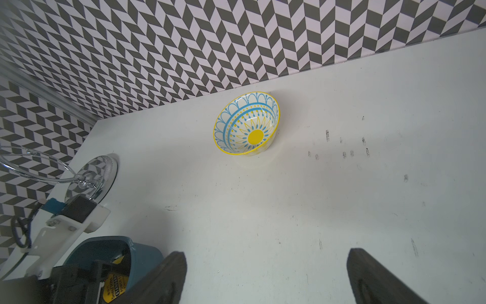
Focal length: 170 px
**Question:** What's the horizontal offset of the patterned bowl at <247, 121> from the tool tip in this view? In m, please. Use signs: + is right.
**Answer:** -0.015

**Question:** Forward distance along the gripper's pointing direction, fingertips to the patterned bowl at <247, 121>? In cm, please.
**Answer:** 26.7

